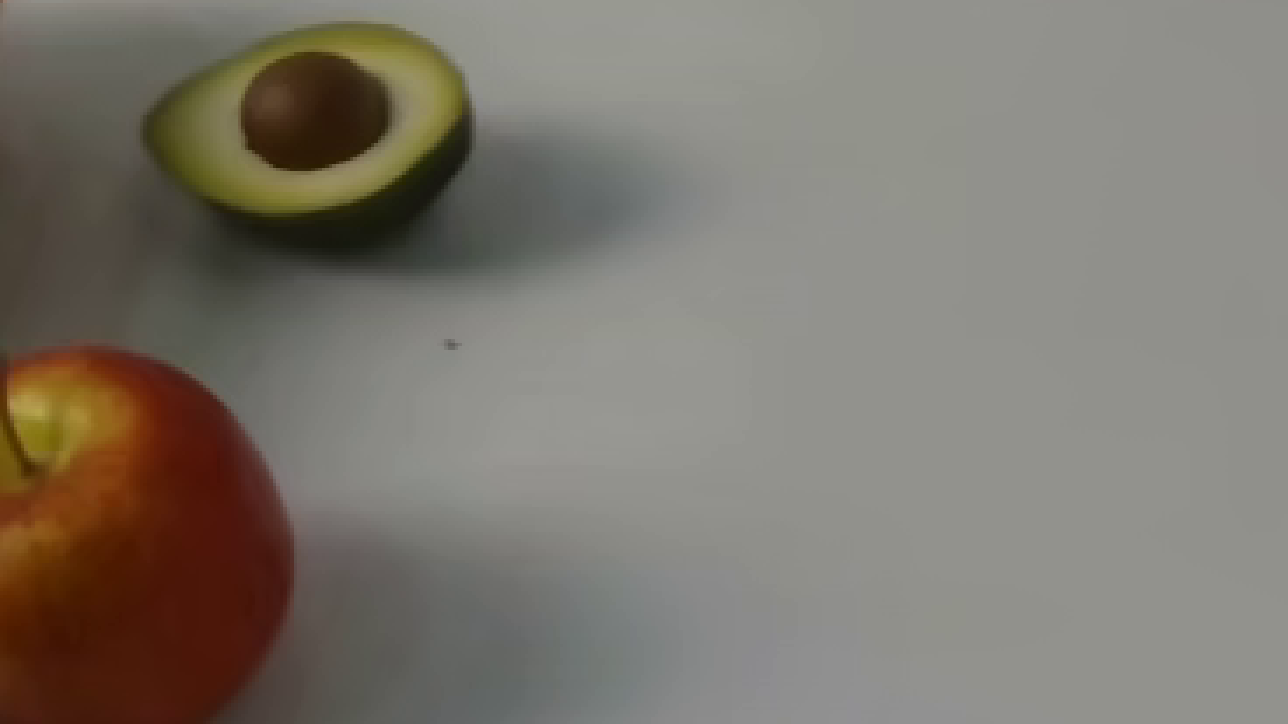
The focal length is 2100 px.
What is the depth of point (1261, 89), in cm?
60.3
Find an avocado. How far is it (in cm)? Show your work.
Position in the image: (316, 131)
Edges: (205, 199), (461, 70)
Span in the image = √((461 - 205)² + (199 - 70)²) = 287 px
True span ≈ 7.3 cm
Distance = focal length × true span / span in the image = 2100 × 7.3 / 287 = 53.4 cm
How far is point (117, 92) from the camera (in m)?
0.612
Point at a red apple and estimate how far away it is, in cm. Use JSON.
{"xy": [78, 550], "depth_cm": 40.9}
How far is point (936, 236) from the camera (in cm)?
56.4
